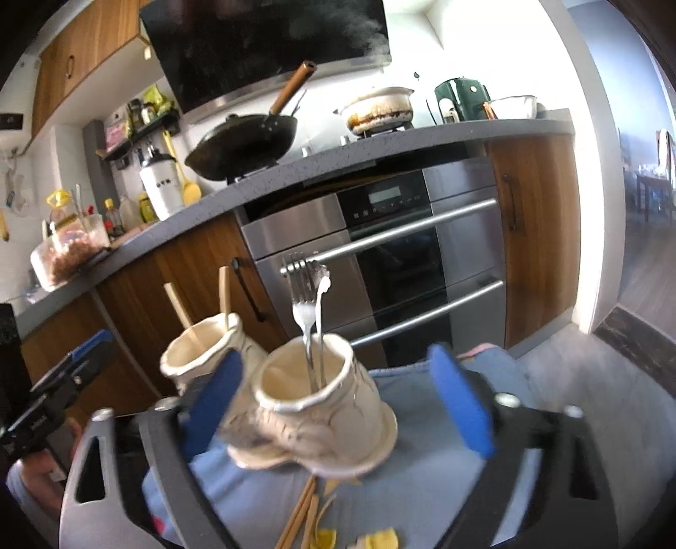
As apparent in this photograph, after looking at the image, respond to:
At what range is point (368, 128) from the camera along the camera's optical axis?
2.214 feet

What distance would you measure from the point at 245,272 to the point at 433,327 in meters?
0.47

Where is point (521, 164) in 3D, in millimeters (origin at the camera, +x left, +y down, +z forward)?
(-486, -304, 515)

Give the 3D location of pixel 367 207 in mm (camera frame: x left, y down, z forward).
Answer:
(-59, -146, 512)

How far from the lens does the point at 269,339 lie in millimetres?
574

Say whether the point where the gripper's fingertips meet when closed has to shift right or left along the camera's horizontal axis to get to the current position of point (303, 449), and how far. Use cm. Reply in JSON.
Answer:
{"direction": "left", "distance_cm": 2.7}

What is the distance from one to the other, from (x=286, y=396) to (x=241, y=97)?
3.527 ft

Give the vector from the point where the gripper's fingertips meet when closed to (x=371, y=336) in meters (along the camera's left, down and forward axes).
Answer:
(-0.073, 0.094, 0.448)

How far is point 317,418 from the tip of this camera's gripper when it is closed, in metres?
0.06

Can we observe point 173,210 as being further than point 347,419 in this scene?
Yes

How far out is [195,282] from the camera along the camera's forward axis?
0.51 m

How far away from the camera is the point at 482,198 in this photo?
1.746 feet

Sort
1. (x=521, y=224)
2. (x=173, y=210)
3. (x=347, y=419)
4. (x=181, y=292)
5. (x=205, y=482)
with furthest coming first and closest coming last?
(x=521, y=224) > (x=181, y=292) > (x=173, y=210) > (x=205, y=482) > (x=347, y=419)

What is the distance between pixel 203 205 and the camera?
43.4 centimetres

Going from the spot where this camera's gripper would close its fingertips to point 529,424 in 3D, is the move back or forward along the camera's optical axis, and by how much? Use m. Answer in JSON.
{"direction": "back", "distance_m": 0.078}

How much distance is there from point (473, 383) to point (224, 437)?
0.676 ft

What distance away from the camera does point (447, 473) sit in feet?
0.53

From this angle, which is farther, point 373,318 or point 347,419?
point 373,318

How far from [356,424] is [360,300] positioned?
41.9 centimetres

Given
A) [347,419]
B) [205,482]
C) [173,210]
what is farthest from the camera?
[173,210]

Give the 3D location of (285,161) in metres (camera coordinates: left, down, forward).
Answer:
(0.213, -0.474, 0.956)

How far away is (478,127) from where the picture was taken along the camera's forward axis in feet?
1.47

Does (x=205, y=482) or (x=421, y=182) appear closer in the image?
(x=205, y=482)

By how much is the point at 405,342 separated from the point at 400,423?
0.41m

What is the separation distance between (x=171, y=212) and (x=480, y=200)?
68.7cm

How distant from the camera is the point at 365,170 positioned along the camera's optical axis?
553 mm

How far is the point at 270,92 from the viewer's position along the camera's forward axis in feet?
2.79
